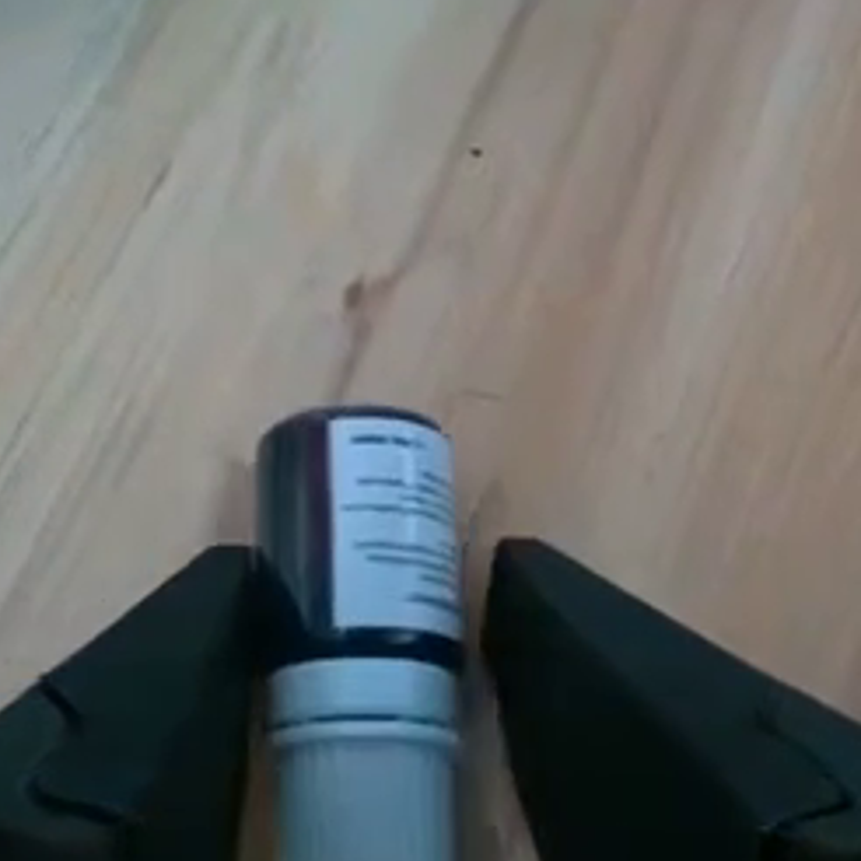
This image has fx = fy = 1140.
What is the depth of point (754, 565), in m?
0.10
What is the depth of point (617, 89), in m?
0.12
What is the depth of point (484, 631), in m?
0.10
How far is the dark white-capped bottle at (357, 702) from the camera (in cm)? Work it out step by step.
True span ≈ 1.5 cm
Edge pixels: (272, 708), (457, 695)
Span in the image = √((457 - 272)² + (708 - 695)²) = 185 px
Distance = focal length · true span / span in the image = 1140 · 1.5 / 185 = 9.2 cm
